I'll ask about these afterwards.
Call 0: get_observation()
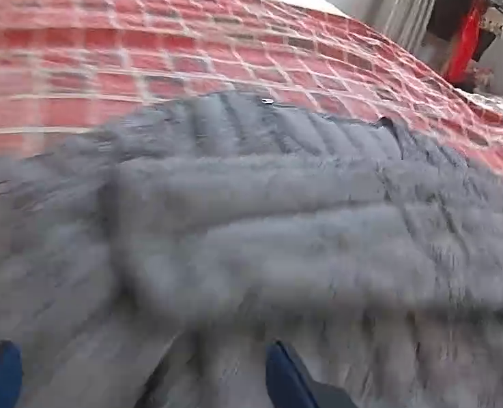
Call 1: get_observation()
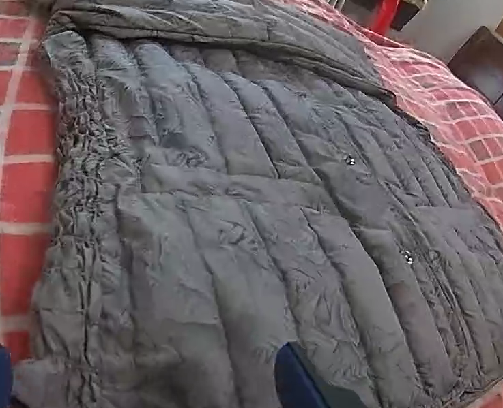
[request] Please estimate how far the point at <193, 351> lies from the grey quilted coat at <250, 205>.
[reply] 3.8in
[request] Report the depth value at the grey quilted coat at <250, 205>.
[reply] 8.9in
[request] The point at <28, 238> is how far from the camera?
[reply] 6.8in
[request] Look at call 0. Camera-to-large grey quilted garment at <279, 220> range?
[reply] 9.6in
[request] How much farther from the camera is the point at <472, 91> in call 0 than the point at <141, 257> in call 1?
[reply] 89.9in
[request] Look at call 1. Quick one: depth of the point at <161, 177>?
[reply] 8.3in
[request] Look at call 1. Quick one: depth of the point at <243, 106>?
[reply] 12.0in
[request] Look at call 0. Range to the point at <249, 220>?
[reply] 9.2in
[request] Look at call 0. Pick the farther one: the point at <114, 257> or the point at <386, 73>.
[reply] the point at <386, 73>
